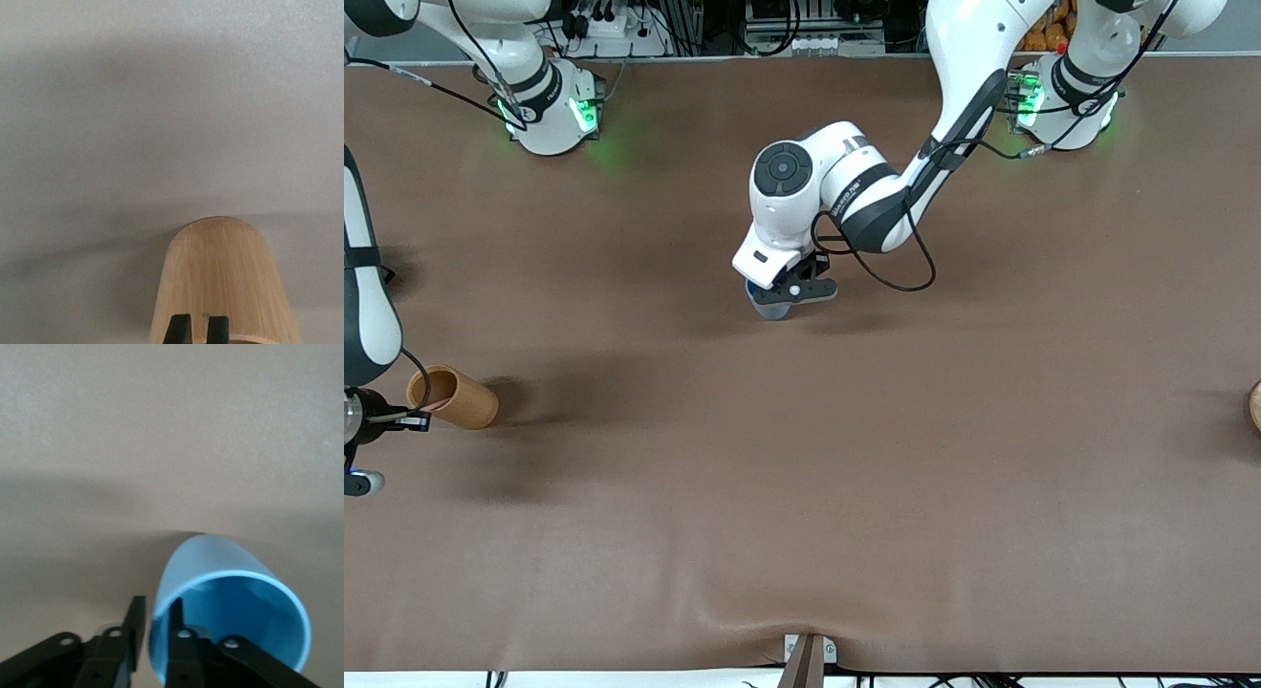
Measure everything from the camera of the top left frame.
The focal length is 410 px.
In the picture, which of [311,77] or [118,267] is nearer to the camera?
[311,77]

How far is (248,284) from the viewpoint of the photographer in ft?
0.74

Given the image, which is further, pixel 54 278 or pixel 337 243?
pixel 54 278

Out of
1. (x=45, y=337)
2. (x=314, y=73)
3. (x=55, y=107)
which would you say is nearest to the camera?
(x=314, y=73)

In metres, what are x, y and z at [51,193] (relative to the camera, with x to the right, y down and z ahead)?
(-0.084, 0.015, 0.304)

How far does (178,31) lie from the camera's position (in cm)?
26.3

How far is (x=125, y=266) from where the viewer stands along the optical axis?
317 mm

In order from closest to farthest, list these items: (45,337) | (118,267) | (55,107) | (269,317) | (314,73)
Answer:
(269,317) < (314,73) < (55,107) < (118,267) < (45,337)

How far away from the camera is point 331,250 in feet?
0.98

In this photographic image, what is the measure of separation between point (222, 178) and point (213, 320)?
0.485 ft

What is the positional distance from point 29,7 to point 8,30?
19mm

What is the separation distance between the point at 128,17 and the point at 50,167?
114 millimetres

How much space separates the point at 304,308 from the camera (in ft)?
1.03

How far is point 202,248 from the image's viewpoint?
264mm

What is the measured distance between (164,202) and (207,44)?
0.11 m

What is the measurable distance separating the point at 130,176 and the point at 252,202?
0.09 meters

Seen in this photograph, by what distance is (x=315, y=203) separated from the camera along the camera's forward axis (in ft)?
0.94

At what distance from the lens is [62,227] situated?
0.31m

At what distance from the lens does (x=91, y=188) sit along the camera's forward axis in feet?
0.98

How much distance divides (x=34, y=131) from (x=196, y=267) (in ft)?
0.47

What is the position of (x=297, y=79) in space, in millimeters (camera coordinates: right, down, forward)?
(82, -61, 264)

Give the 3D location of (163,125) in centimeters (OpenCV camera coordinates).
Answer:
(-0.5, -3.1, 28.1)

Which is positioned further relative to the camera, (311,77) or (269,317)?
(311,77)
